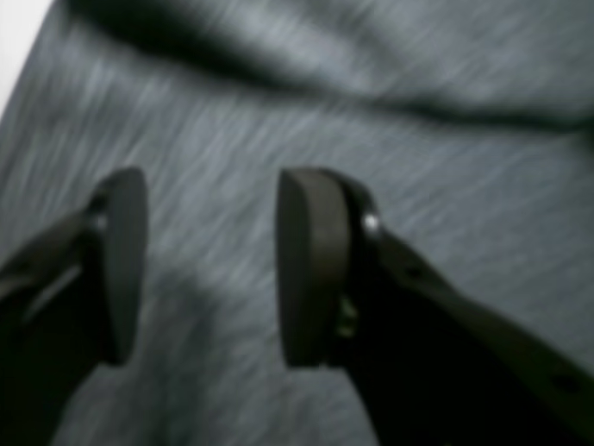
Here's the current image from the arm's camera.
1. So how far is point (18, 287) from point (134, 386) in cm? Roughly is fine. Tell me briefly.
That's roughly 9cm.
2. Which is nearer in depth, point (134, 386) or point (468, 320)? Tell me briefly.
Pretty sure it's point (468, 320).
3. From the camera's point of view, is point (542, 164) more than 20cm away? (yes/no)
Yes.
